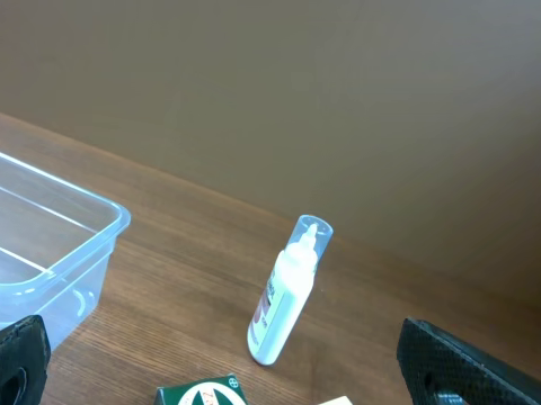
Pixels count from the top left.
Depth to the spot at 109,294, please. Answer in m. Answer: Approximately 0.338 m
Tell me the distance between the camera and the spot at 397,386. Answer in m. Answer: Approximately 0.374 m
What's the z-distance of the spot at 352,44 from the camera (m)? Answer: Approximately 0.519 m
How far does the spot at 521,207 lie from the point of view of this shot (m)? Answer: Approximately 0.595 m
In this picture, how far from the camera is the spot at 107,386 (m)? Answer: Approximately 0.260 m
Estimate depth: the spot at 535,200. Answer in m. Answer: Approximately 0.589 m
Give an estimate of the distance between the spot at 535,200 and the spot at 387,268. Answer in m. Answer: Approximately 0.239 m
